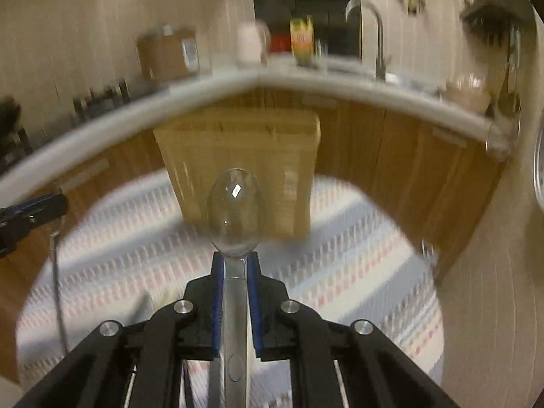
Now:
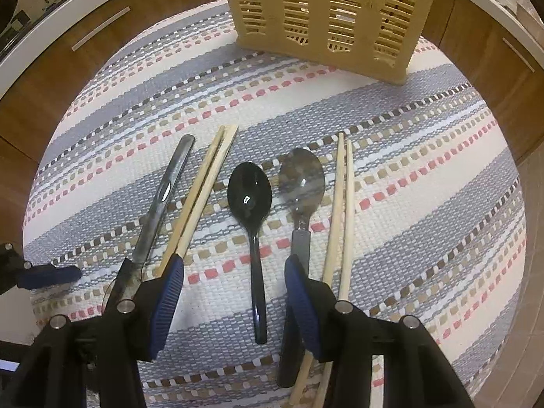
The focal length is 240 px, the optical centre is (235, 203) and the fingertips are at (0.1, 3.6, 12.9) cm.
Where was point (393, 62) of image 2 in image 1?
[292, 228]
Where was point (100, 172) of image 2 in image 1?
[86, 309]
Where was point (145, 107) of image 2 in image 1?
[117, 265]
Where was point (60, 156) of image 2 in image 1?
[52, 286]
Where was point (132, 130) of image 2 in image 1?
[108, 281]
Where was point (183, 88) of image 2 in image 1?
[143, 254]
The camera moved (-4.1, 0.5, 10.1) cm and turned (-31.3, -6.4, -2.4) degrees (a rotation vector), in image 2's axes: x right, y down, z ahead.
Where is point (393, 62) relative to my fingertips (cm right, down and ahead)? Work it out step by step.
In image 1: (292, 228)
Lens distortion: too large to triangulate
Depth ≈ 15.7 cm
Right of the camera ≈ 14.5 cm
Down from the camera ≈ -13.0 cm
Offset = (right, down, depth) − fingertips = (14.5, -13.0, 15.7) − (0.1, 3.6, 12.9) = (14.4, -16.6, 2.8) cm
Between the fingers? no
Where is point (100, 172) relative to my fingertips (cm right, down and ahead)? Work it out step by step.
In image 1: (86, 309)
Lens distortion: too large to triangulate
Depth ≈ 20.7 cm
Right of the camera ≈ -13.2 cm
Down from the camera ≈ -3.0 cm
Offset = (right, down, depth) − fingertips = (-13.2, -3.0, 20.7) − (0.1, 3.6, 12.9) = (-13.3, -6.6, 7.8) cm
Between the fingers? no
